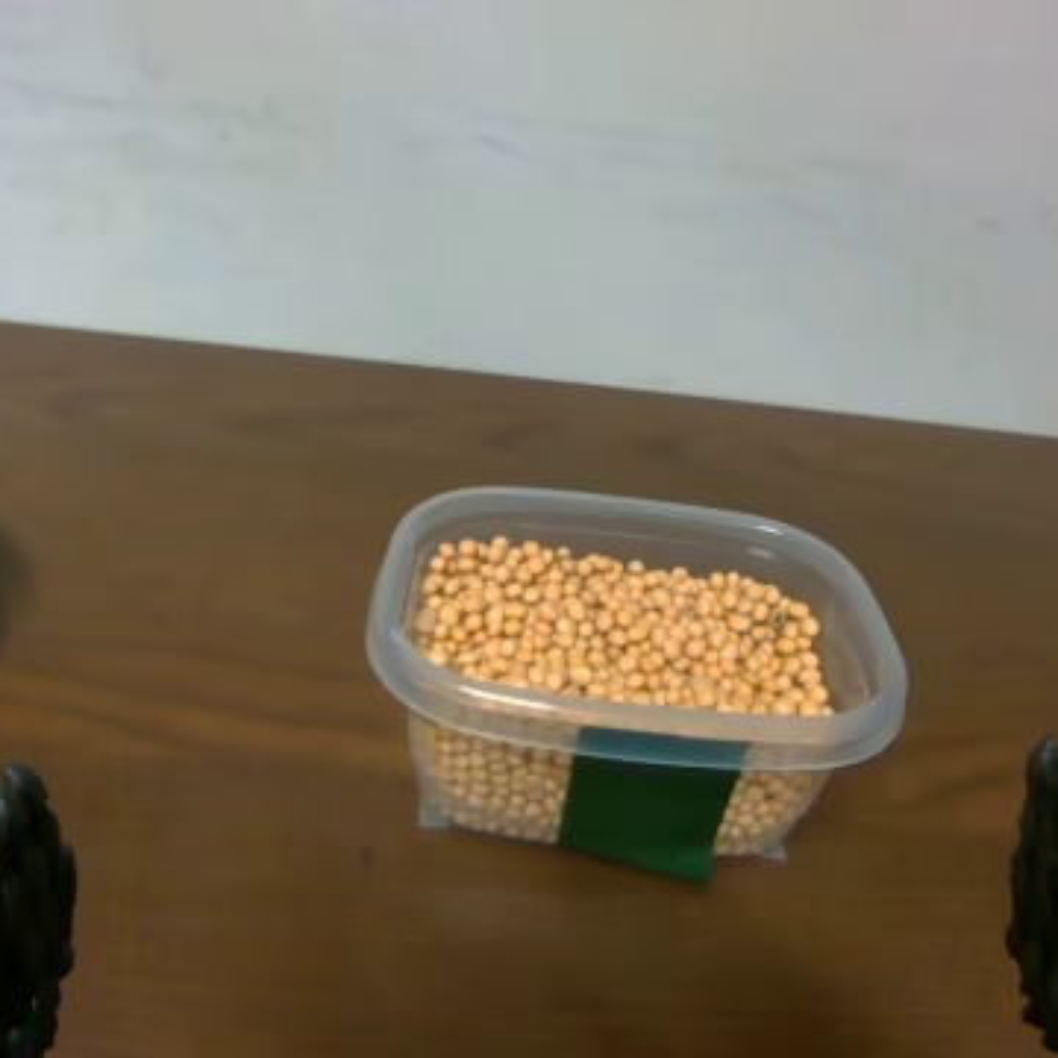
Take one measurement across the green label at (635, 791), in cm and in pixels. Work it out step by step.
Real size: about 4.6 cm
Edge pixels: (570, 775), (721, 813)
Size in pixels = sqrt((721 - 570)^2 + (813 - 775)^2) = 156 px
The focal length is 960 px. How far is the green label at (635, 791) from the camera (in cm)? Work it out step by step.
Distance from the camera = focal length * real size / size in pixels = 960 * 4.6 / 156 = 28.3 cm
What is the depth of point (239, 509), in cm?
44.9
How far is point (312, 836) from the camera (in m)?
0.295
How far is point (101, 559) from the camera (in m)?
0.405
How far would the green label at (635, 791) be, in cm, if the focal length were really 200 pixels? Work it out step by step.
Distance from the camera = focal length * real size / size in pixels = 200 * 4.6 / 156 = 5.9 cm
